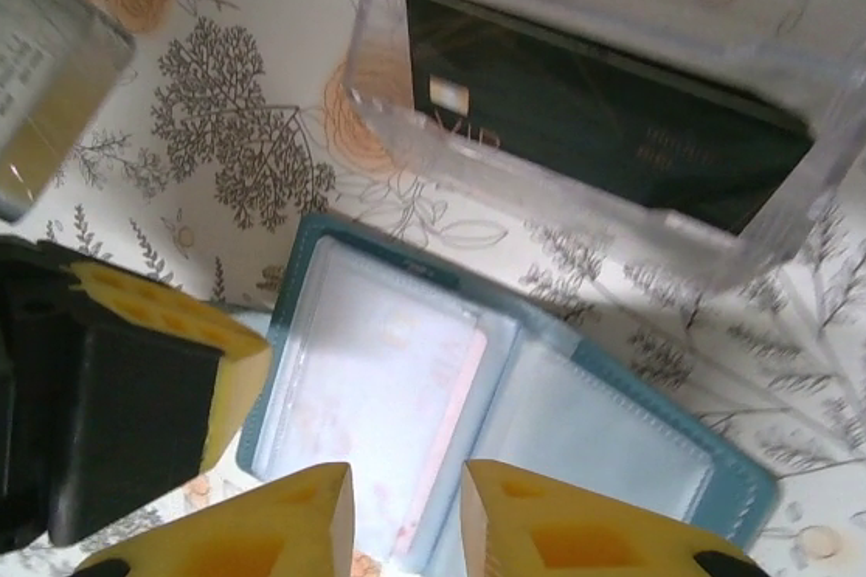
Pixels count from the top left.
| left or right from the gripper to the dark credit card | Right |
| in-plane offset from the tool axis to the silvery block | Left by 6.6 cm / up by 5.5 cm |
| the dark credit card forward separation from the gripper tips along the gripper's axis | 5.9 cm |
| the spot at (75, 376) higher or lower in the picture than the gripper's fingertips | Higher |
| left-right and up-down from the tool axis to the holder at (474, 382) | Right by 2.1 cm / down by 3.8 cm |
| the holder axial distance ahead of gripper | 7.8 cm |
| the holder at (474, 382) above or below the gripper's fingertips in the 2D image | Above |
